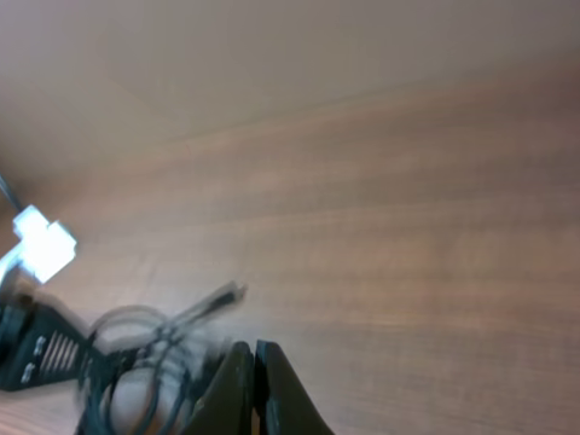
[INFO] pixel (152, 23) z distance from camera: 23 inches
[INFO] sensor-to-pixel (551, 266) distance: 12 inches
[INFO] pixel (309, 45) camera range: 22 inches
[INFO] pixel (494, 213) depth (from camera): 15 inches
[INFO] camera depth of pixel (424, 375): 11 inches
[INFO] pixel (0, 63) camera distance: 28 inches
